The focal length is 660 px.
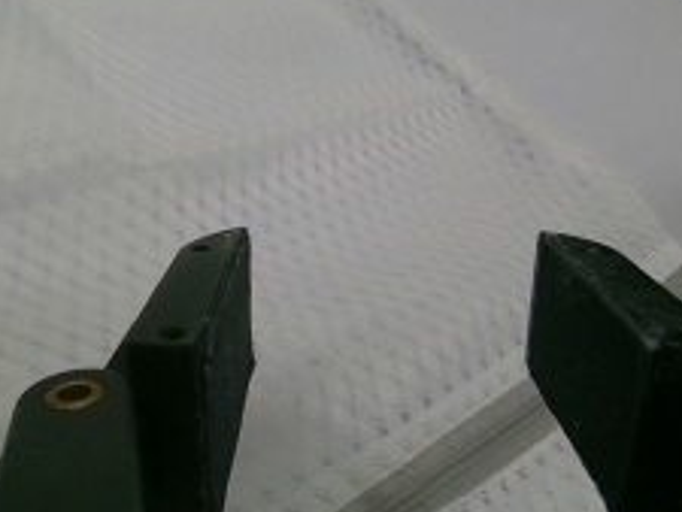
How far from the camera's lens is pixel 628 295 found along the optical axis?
0.082m

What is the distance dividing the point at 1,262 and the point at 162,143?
2.35 inches

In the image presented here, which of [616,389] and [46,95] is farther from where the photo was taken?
[46,95]

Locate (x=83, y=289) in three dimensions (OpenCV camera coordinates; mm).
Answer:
(-62, 8, 156)

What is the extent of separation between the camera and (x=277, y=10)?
0.254m

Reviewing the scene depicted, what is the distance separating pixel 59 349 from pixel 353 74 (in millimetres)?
151

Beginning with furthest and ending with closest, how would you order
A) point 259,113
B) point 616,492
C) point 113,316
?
point 259,113
point 113,316
point 616,492

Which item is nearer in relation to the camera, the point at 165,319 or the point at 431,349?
the point at 165,319

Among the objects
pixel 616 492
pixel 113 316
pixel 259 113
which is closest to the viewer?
pixel 616 492

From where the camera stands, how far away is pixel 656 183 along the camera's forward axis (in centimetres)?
27.5

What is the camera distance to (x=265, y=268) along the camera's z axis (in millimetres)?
179

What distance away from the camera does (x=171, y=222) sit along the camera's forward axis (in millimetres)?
177

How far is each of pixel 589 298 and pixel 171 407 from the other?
0.054 m

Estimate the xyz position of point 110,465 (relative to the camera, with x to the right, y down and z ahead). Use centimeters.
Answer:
(-2.1, 1.9, 5.9)

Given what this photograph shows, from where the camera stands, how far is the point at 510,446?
170mm

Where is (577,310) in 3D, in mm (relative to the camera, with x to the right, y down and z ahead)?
(32, 7, 88)

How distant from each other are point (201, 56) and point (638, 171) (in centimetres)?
18.2

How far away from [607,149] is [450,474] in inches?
6.86

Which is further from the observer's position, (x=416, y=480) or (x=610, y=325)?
(x=416, y=480)

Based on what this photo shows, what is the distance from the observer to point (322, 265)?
18.7 centimetres

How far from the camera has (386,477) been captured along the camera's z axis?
0.154 m

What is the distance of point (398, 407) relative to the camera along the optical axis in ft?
0.548

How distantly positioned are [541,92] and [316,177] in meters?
0.131
